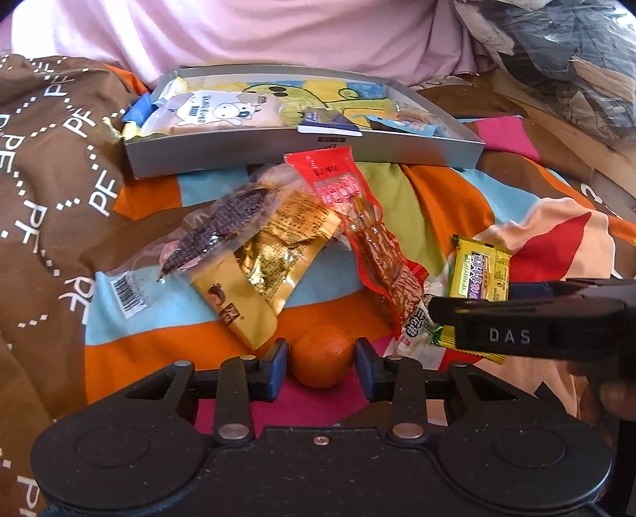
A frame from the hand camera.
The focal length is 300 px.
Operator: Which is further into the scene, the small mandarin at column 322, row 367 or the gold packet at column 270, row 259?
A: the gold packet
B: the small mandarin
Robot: A
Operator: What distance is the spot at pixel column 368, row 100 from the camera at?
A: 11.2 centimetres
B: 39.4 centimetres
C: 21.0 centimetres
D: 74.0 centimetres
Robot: B
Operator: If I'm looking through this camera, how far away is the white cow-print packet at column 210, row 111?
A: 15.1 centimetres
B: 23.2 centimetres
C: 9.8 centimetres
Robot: B
